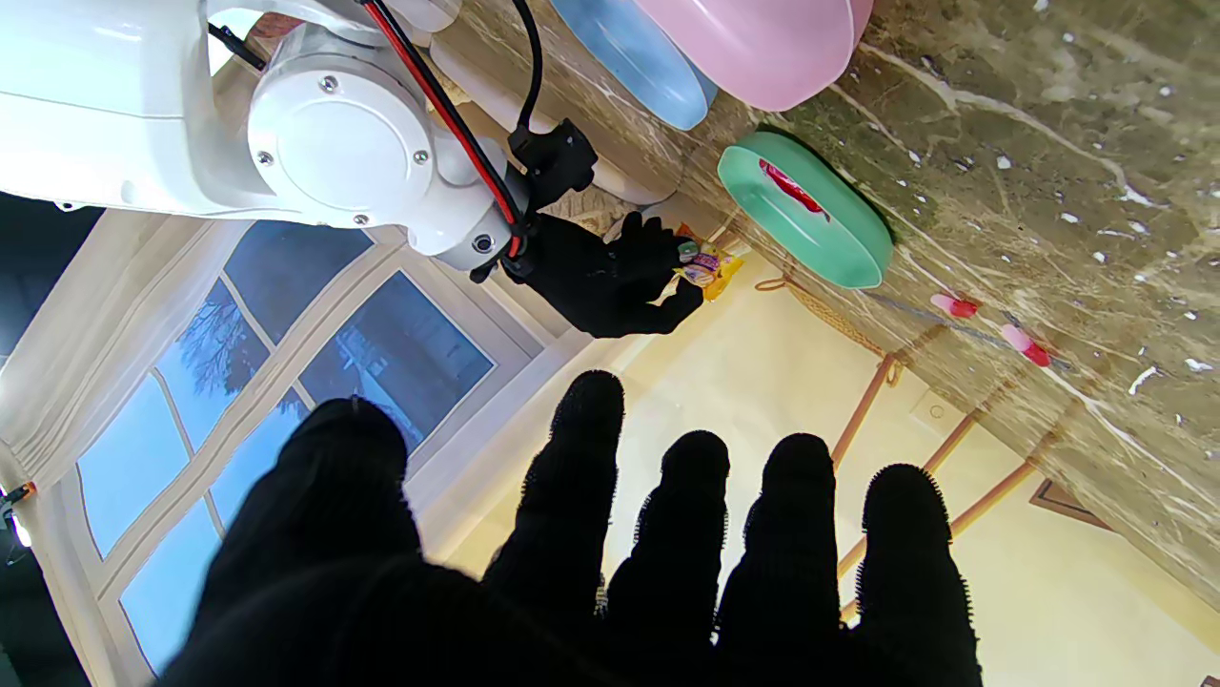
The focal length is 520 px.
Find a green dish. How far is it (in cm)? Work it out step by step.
Location: (820, 232)
Endpoints: (735, 144), (882, 275)
Size in pixels = √((882 - 735)² + (275 - 144)²) = 197 px
Physical size ≈ 11.9 cm
Distance from the camera = focal length × physical size / size in pixels = 520 × 11.9 / 197 = 31.4 cm
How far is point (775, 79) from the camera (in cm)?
22.6
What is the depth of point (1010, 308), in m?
0.28
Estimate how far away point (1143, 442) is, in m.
0.29
